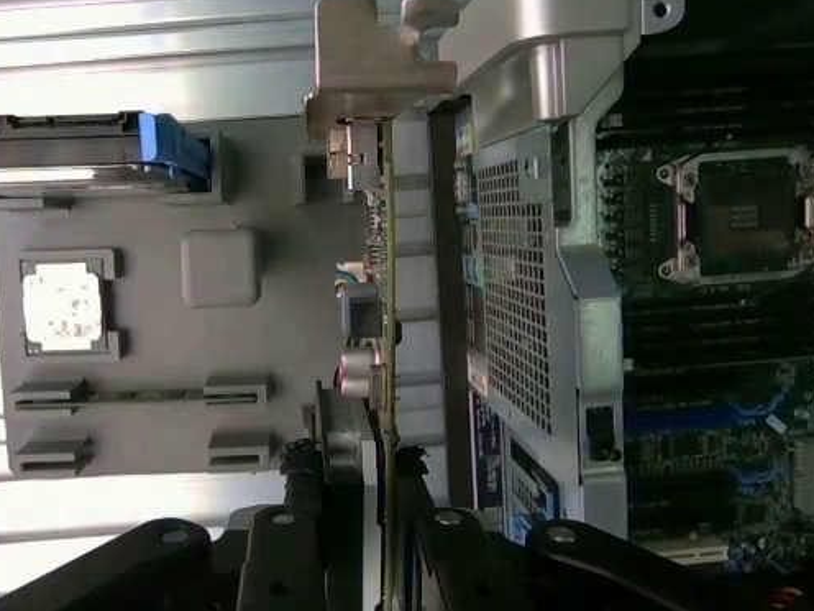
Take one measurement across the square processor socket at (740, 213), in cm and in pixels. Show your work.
True span ≈ 7.4 cm
Edges: (740, 153), (740, 281)
Apparent span = 281 - 153 = 128 px
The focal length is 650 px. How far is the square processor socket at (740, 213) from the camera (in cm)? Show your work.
Distance = focal length × true span / apparent span = 650 × 7.4 / 128 = 37.6 cm
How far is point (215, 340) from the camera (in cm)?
38.8
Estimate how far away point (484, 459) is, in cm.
38.3
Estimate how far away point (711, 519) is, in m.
0.390
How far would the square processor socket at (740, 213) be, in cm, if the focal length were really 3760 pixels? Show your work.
Distance = focal length × true span / apparent span = 3760 × 7.4 / 128 = 217.4 cm
